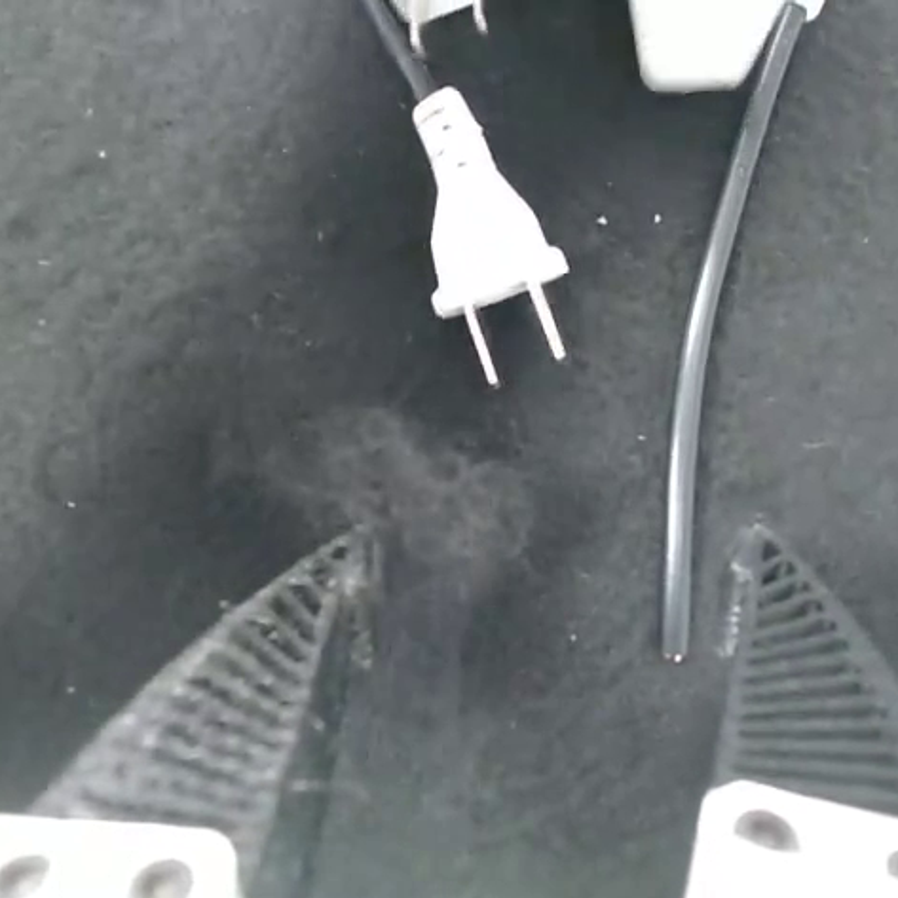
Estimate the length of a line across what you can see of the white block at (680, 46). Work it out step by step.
Actual span ≈ 2.4 cm
Edge pixels: (636, 46), (762, 46)
Apparent span = 762 − 636 = 126 px
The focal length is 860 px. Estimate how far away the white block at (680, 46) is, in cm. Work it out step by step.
Depth = focal length × actual span / apparent span = 860 × 2.4 / 126 = 16.4 cm
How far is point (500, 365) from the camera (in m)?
0.161
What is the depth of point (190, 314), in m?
0.161
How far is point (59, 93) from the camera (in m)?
0.166
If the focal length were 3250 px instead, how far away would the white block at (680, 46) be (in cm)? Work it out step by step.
Depth = focal length × actual span / apparent span = 3250 × 2.4 / 126 = 61.9 cm
